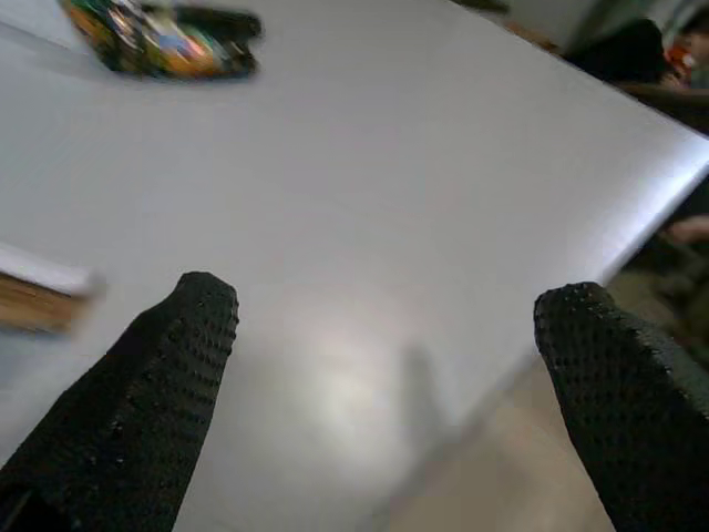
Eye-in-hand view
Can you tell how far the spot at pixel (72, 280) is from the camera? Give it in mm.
approx. 155 millimetres

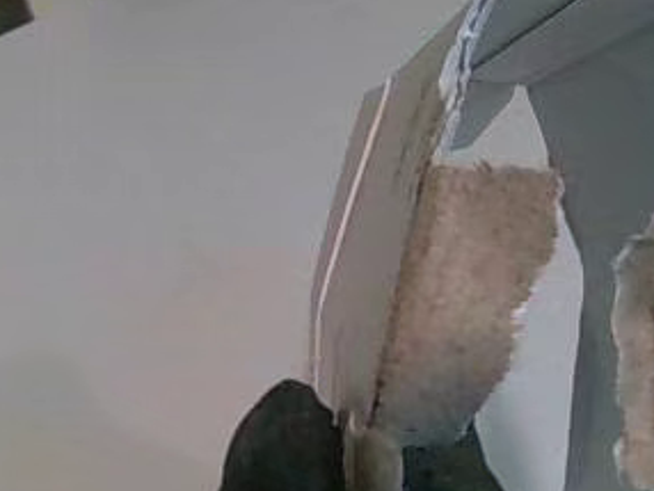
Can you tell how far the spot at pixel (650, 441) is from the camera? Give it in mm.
approx. 83 millimetres

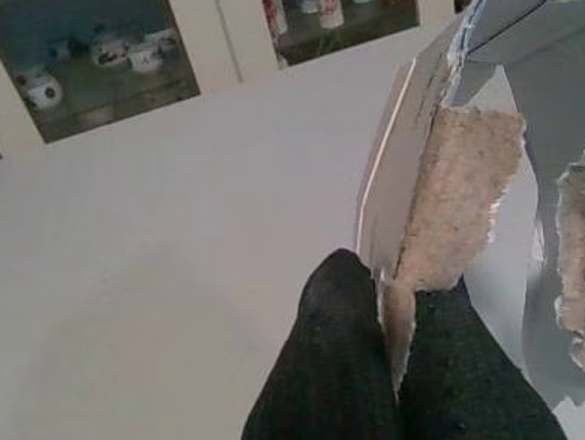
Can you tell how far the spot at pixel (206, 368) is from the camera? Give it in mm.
approx. 247 millimetres

